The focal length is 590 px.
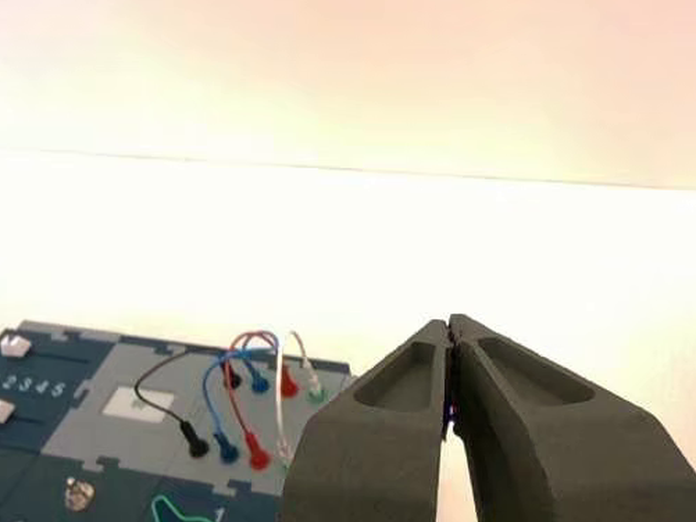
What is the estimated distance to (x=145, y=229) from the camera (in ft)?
2.48

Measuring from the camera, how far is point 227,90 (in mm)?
766

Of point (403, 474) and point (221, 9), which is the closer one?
point (403, 474)

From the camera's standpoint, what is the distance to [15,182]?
880mm

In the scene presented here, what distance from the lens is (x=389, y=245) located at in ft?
2.21

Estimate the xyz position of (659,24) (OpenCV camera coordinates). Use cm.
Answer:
(31.8, -24.3, 56.0)

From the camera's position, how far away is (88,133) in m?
0.89

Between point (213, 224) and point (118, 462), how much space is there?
0.37 m

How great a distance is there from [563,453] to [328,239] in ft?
2.06

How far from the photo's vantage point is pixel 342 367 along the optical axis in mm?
464

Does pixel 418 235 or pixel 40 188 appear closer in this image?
pixel 418 235

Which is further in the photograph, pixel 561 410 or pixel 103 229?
pixel 103 229

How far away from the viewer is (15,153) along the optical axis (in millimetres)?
940

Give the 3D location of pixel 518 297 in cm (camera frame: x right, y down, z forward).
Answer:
(17.5, 3.7, 58.9)

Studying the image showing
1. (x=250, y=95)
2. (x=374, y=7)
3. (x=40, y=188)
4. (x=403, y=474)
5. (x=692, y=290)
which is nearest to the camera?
(x=403, y=474)

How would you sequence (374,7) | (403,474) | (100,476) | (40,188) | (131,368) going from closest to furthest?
(403,474) < (100,476) < (131,368) < (374,7) < (40,188)

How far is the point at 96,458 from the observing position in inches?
17.13

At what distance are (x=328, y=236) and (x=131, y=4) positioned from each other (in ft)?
1.20

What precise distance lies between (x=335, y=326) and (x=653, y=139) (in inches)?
16.66

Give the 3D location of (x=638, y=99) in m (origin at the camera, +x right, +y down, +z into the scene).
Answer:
(0.324, -0.181, 0.619)

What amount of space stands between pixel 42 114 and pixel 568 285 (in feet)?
2.51

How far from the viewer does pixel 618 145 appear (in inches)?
26.12

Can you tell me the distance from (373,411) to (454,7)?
1.998 ft
